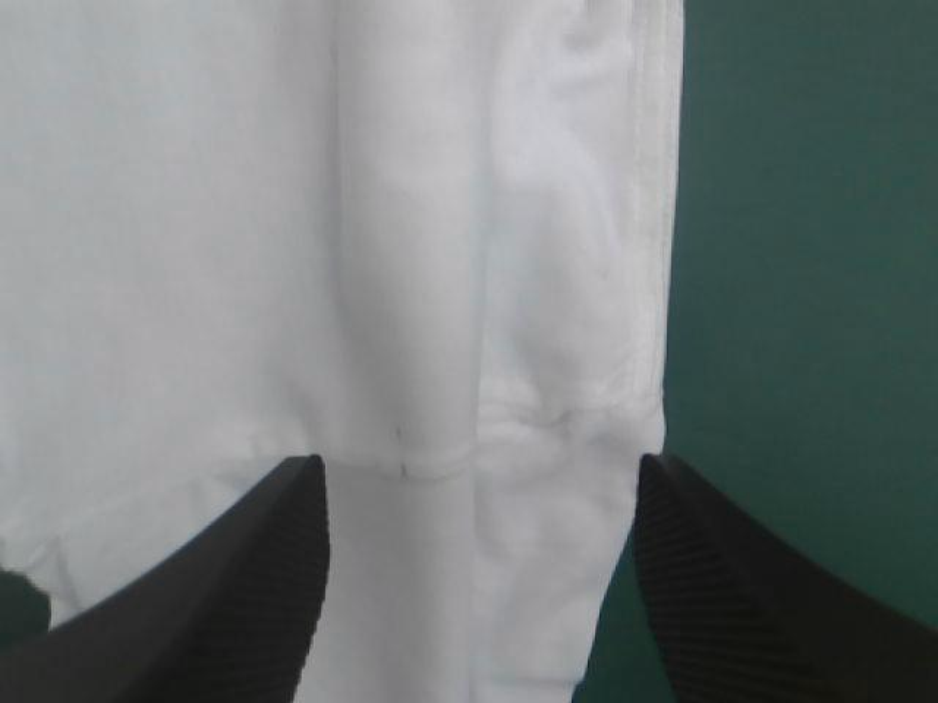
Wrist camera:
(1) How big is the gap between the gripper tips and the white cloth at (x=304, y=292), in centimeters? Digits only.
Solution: 8.7
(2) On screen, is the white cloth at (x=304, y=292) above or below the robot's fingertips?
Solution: above
